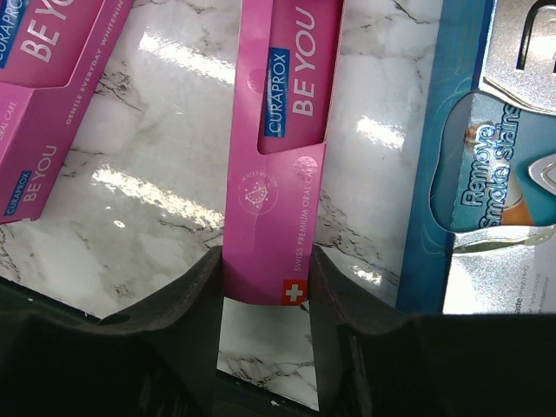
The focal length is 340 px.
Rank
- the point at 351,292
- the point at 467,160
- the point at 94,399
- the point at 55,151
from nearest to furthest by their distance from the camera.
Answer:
the point at 94,399 → the point at 351,292 → the point at 467,160 → the point at 55,151

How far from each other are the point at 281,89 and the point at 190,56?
6.0 cm

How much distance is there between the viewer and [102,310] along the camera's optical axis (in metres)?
0.172

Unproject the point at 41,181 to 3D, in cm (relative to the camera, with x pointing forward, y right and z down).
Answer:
(15.4, -10.9, -1.3)

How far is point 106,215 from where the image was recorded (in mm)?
165

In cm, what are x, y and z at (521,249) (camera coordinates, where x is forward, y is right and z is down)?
(11.6, 8.3, 1.4)

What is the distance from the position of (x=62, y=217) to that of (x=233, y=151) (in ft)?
0.343

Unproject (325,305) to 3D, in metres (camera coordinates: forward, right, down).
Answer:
(0.087, 0.011, 0.024)

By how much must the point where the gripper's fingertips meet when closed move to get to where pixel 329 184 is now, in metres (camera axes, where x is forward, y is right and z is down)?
(0.008, 0.029, -0.031)

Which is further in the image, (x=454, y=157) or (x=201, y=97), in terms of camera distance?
(x=201, y=97)

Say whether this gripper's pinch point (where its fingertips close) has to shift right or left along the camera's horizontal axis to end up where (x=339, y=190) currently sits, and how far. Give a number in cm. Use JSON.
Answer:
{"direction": "right", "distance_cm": 3.3}

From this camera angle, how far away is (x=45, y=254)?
0.557 ft

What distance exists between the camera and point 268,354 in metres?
0.171

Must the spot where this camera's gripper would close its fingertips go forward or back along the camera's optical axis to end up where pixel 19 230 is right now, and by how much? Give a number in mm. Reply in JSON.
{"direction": "forward", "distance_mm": 20}

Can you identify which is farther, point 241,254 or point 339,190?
point 339,190

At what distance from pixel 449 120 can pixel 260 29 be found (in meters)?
0.076

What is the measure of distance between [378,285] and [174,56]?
0.467ft

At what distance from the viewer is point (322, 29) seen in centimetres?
12.2

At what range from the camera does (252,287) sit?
12.8cm

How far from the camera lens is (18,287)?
17.3cm

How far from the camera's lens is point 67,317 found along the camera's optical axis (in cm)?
17.4

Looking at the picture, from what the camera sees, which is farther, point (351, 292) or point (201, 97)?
point (201, 97)

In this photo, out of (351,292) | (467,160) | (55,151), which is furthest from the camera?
(55,151)

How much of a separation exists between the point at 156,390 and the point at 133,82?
0.138m

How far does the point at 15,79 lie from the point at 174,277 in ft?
0.342

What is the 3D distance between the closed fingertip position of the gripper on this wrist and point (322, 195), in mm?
38

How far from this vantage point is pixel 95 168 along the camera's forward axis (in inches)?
6.39
